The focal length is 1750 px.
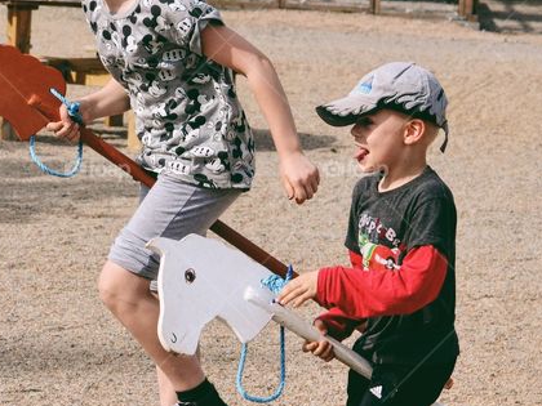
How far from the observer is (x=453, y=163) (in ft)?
36.9

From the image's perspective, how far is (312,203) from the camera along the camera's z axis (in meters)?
9.64

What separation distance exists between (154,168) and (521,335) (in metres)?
2.50

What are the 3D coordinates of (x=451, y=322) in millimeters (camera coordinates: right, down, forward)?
(414, 276, 4010)

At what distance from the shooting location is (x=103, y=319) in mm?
6860

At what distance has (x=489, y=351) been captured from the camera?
6581 millimetres

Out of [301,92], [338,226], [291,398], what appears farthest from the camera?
[301,92]

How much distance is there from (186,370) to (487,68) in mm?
12164

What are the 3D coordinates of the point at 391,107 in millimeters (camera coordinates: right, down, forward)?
(271, -215, 3939)

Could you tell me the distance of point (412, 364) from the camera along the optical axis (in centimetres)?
396

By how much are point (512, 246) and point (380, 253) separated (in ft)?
15.7

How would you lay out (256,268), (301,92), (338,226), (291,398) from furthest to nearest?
1. (301,92)
2. (338,226)
3. (291,398)
4. (256,268)

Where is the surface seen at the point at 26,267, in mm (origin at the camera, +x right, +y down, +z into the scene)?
(-1066, 282, 7676)

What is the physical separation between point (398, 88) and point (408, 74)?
0.06 m

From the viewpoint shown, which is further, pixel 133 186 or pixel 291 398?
pixel 133 186

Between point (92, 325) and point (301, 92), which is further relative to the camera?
point (301, 92)

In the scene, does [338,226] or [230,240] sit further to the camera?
[338,226]

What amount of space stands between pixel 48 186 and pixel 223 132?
16.9ft

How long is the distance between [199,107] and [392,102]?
2.98 ft

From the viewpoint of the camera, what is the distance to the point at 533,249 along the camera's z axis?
859 centimetres

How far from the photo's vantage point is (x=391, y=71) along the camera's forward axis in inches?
157

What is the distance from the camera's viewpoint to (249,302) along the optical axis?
12.9ft

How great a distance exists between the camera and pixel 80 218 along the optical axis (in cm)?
887
